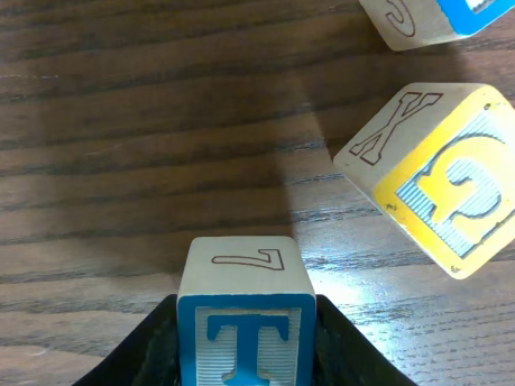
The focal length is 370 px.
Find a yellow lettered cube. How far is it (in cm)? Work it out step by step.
Pixel: (447, 159)
Opposite edges: (399, 225), (514, 110)
Apparent size = sqrt((514 - 399)**2 + (225 - 110)**2) = 163 px
True size ~ 3.0 cm
Distance = focal length * true size / apparent size = 370 * 3.0 / 163 = 6.8 cm
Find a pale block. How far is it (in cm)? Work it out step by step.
Pixel: (247, 299)
Opposite edges: (177, 312), (315, 312)
Apparent size = 315 - 177 = 138 px
True size ~ 2.9 cm
Distance = focal length * true size / apparent size = 370 * 2.9 / 138 = 7.8 cm
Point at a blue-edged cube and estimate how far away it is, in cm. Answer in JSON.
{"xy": [424, 14], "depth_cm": 6.8}
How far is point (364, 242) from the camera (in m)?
0.11
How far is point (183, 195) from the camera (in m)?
0.10
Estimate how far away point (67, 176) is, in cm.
10.0
